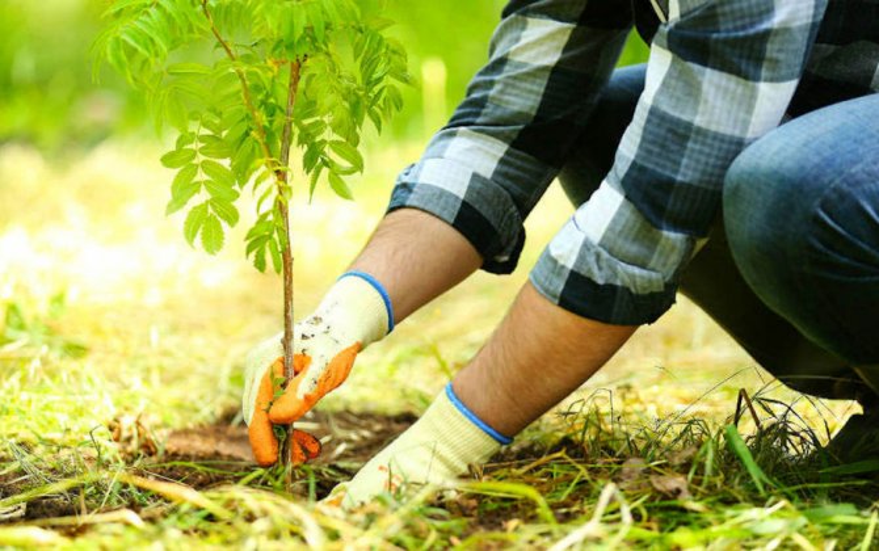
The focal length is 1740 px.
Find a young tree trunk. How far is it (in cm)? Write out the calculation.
Location: (287, 253)
Edge pixels: (287, 489), (295, 61)
Span in pixels = √((295 - 287)² + (489 - 61)²) = 428 px
Actual span ≈ 43.6 cm
Distance = focal length · actual span / span in pixels = 1740 · 43.6 / 428 = 177.3 cm
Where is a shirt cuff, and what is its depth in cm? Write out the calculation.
Location: (601, 294)
Edge pixels: (531, 270), (673, 303)
Span in pixels = √((673 - 531)² + (303 - 270)²) = 146 px
Actual span ≈ 14.8 cm
Distance = focal length · actual span / span in pixels = 1740 · 14.8 / 146 = 176.4 cm
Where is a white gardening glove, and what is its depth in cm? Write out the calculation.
Location: (312, 358)
Edge pixels: (248, 434), (378, 282)
Span in pixels = √((378 - 248)² + (434 - 282)²) = 200 px
Actual span ≈ 21.9 cm
Distance = focal length · actual span / span in pixels = 1740 · 21.9 / 200 = 190.5 cm
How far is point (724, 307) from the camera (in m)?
2.148
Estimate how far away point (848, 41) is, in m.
1.830
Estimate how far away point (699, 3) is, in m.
1.707
